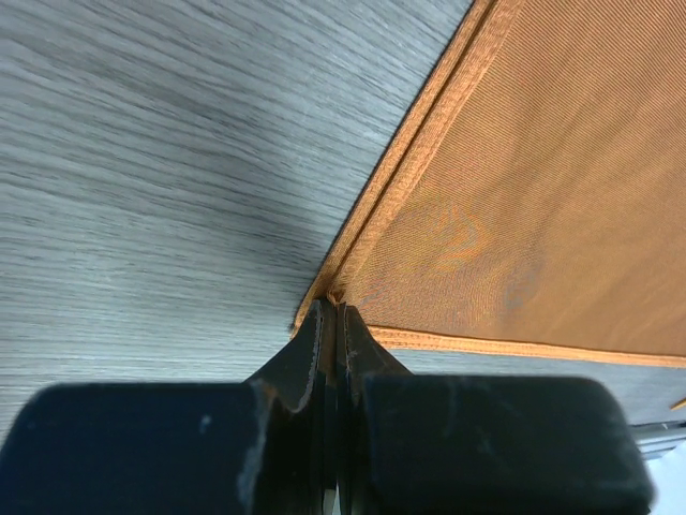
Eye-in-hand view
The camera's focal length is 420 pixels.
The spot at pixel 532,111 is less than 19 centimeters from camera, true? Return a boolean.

true

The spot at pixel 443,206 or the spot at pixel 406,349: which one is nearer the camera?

the spot at pixel 443,206

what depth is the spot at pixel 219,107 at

9.6 centimeters

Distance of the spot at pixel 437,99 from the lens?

11.3 centimeters

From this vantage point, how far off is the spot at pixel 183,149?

9.9 centimeters

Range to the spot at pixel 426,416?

3.2 centimeters

